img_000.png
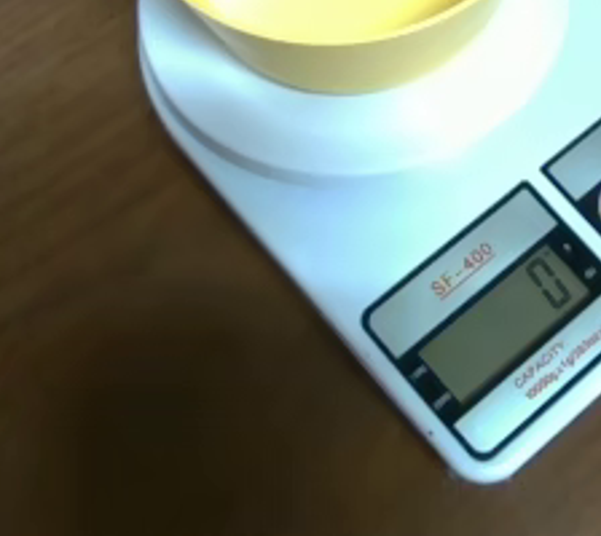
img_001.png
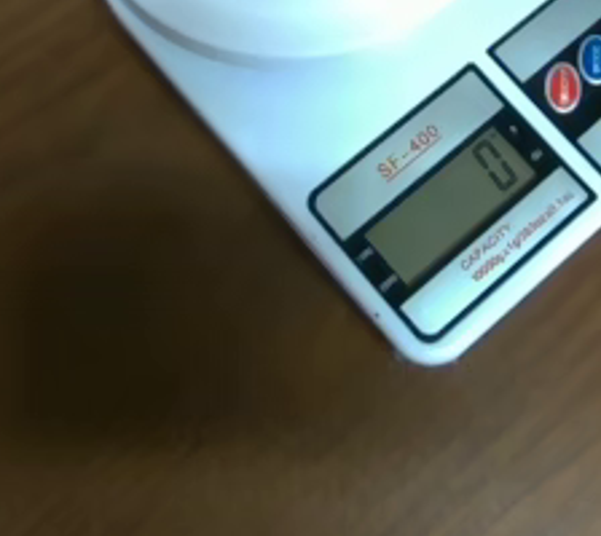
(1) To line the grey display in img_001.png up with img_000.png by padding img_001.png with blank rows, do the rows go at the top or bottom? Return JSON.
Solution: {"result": "top"}
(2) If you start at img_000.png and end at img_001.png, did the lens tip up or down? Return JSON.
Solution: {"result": "down"}
